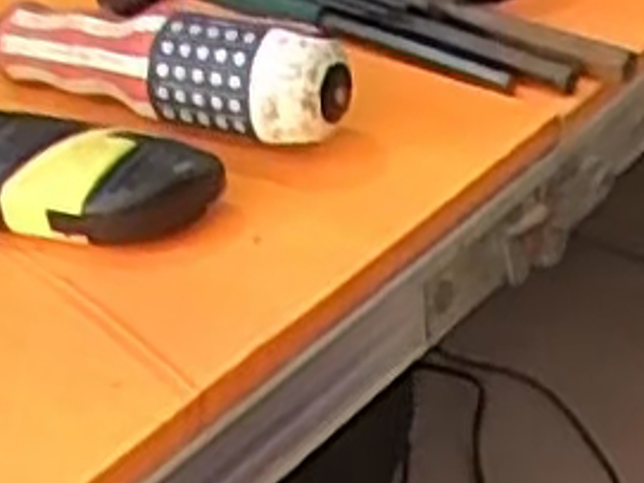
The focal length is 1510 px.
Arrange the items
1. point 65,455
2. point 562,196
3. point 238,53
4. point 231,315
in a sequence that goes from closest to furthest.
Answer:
point 65,455 → point 231,315 → point 238,53 → point 562,196

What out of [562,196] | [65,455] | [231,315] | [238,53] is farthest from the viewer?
[562,196]

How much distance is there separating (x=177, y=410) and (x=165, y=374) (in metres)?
0.011

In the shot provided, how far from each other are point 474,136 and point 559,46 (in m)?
0.044

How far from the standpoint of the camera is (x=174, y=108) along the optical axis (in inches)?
16.09

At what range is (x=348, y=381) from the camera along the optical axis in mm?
389

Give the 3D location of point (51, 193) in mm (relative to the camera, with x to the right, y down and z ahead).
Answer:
(-67, -12, 378)

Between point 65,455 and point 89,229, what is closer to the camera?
point 65,455

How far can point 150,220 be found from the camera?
0.375 metres

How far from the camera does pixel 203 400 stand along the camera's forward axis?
33.6 centimetres

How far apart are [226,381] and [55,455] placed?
4.3cm

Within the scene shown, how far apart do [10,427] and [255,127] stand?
0.112 metres

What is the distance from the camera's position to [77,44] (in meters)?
0.428

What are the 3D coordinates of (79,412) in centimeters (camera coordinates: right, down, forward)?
(-5.2, 3.7, 33.0)

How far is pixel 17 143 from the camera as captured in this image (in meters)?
0.391

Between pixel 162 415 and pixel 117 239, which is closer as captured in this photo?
pixel 162 415

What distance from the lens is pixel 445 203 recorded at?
392 mm

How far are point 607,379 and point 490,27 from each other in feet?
2.160

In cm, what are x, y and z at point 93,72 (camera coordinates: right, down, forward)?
(-6.3, -4.7, 42.6)

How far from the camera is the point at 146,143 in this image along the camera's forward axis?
38.5cm

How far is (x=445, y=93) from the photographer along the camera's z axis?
438mm

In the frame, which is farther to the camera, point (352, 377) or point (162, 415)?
point (352, 377)

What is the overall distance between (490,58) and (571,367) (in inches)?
25.00
